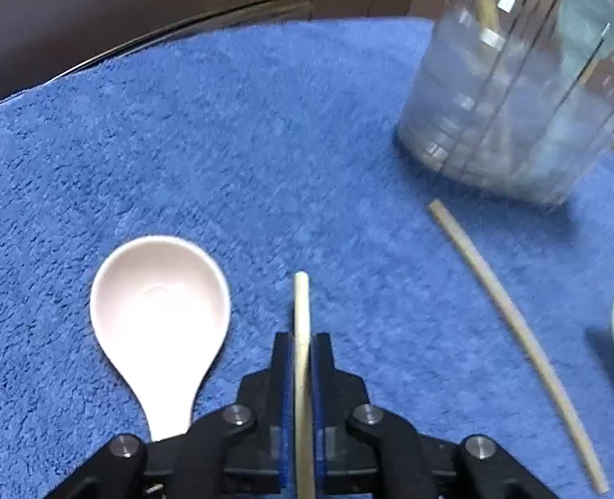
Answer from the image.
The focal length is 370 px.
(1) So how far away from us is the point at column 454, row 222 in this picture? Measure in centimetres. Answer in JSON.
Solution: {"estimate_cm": 18.7}
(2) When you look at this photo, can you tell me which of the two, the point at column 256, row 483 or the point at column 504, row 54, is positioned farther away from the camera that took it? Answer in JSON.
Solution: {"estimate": "point at column 504, row 54"}
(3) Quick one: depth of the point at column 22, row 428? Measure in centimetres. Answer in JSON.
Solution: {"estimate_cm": 9.3}
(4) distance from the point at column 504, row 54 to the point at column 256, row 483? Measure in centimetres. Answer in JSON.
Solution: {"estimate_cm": 19.0}
